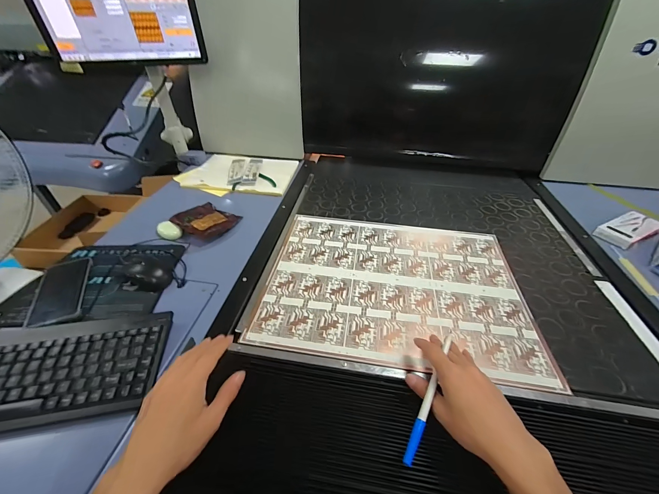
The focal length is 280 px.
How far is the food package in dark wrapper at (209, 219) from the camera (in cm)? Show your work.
Edge pixels: (169, 220), (241, 217)
Physical span ≈ 18.9 cm
Apparent span = √((241 − 169)² + (220 − 217)²) = 72 px
Distance from the camera = focal length × physical span / apparent span = 280 × 18.9 / 72 = 73.5 cm
